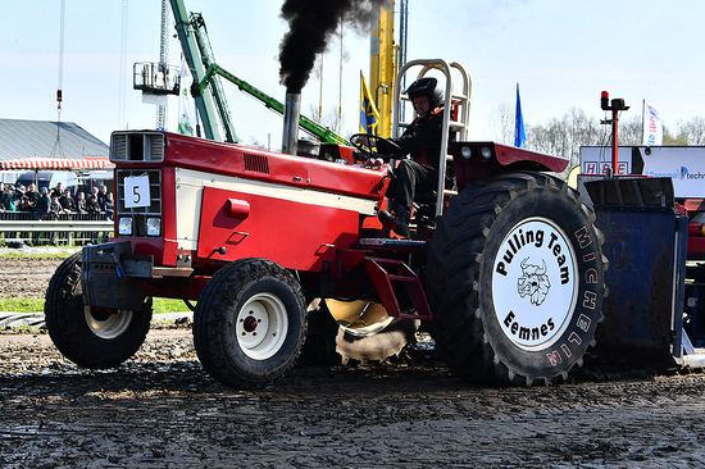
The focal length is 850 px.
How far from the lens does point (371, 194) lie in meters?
6.47

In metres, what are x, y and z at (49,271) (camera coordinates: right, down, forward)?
(-5.57, 0.67, 15.64)

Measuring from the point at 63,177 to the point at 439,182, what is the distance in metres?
28.9

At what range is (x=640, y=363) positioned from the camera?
6697 mm

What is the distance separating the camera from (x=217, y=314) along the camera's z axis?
16.7 feet

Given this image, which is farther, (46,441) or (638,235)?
(638,235)

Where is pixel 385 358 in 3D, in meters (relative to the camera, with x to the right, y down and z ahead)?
(0.27, 1.01, 6.94)

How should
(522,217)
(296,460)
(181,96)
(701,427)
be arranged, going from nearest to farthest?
(296,460), (701,427), (522,217), (181,96)

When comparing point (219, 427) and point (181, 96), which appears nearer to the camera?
point (219, 427)

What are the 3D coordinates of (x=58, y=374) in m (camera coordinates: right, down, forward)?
(-2.13, 1.02, 6.18)

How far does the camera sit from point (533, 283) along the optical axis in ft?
19.9

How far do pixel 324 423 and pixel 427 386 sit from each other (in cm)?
145

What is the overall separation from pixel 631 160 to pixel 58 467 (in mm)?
18293

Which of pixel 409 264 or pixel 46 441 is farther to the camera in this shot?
pixel 409 264

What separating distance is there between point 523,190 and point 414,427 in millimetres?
2079

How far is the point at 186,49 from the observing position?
32.6 metres

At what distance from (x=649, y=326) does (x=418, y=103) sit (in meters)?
2.50

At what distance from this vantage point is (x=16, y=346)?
7.70 meters

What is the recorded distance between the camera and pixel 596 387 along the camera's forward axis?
19.7 feet

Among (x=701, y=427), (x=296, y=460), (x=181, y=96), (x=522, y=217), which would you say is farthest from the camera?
(x=181, y=96)

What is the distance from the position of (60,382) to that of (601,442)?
359 centimetres

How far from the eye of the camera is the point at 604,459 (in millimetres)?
4011

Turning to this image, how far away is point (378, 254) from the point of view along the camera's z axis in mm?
6364
